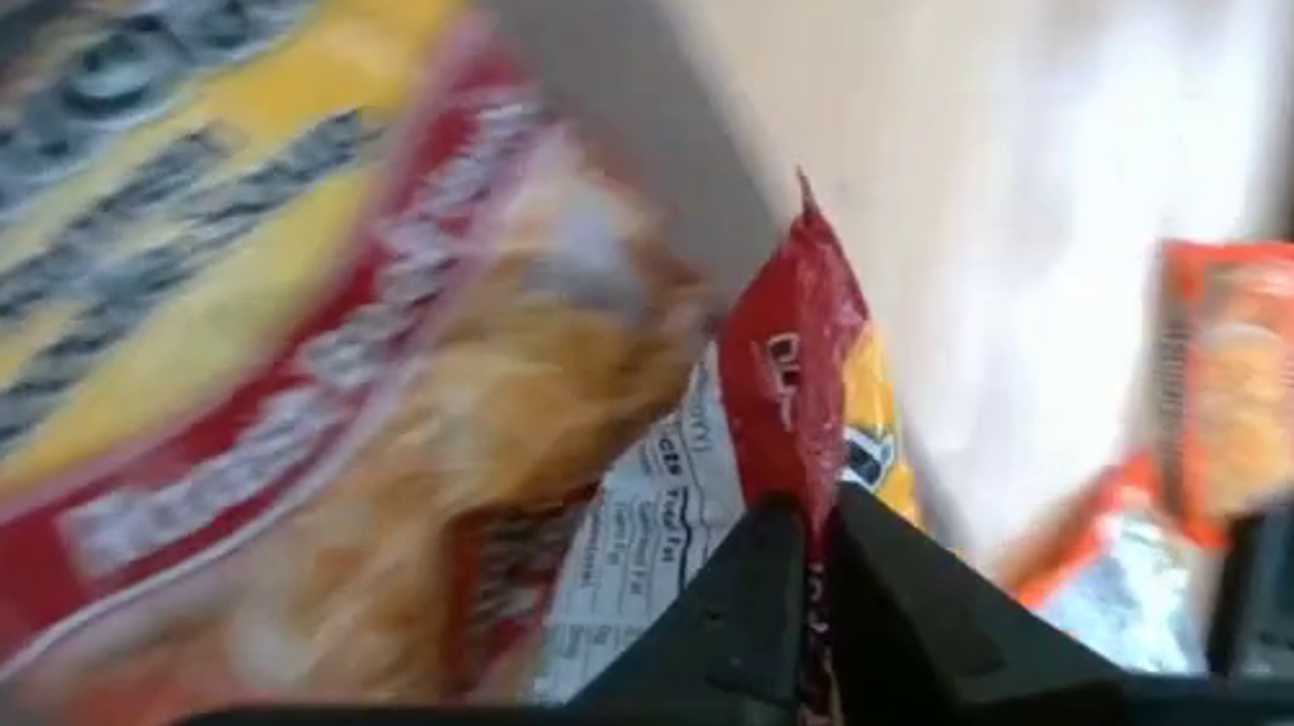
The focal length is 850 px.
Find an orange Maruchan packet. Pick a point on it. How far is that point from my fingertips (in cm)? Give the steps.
Where the fingertips would meet: at (803, 538), depth ~ 10.9 cm
Orange Maruchan packet: at (1259, 396), depth ~ 37.5 cm
Forward = object depth - fingertip depth = 37.5 - 10.9 = 26.6 cm
Right of the fingertips ~ 23.1 cm
Down from the fingertips ~ -1.8 cm
Straight-line distance = sqrt(forward**2 + right**2 + down**2) = sqrt(26.6**2 + 23.1**2 + (-1.8)**2) = 35.3 cm
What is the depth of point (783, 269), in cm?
11.5
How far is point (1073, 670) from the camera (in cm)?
6.2
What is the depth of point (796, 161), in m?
0.23
